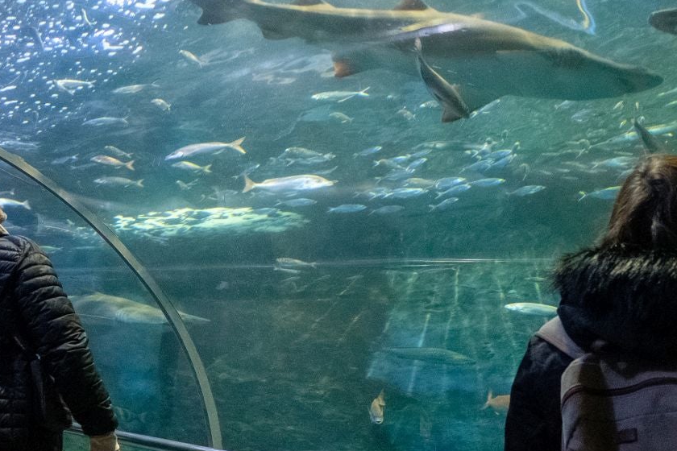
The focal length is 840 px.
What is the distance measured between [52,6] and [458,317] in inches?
238

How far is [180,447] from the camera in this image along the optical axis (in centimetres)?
310

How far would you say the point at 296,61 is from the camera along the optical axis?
692 centimetres

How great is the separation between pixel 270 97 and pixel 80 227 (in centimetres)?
198

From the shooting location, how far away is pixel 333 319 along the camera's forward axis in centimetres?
918

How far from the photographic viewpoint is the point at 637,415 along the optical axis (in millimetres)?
1268

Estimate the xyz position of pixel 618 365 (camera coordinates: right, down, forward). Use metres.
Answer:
(0.43, 0.22, 1.31)

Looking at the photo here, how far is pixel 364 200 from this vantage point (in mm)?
9434

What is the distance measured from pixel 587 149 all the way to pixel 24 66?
21.9 feet

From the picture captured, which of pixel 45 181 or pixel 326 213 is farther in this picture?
pixel 326 213

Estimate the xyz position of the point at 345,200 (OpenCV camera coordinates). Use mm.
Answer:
(71, -261, 9252)

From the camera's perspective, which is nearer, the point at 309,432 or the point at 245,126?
the point at 245,126

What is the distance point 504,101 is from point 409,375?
3.15 meters

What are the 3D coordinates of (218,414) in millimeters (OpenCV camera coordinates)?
(-1031, 1617, 7125)

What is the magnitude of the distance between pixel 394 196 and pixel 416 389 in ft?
7.29

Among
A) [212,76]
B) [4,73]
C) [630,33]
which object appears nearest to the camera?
[4,73]

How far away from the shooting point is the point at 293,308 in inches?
354

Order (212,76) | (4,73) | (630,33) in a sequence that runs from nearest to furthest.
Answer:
(4,73) → (212,76) → (630,33)

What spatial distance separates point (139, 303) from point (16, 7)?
9.58 feet

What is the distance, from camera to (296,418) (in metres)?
8.99

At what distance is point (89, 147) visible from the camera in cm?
688

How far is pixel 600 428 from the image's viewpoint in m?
1.29
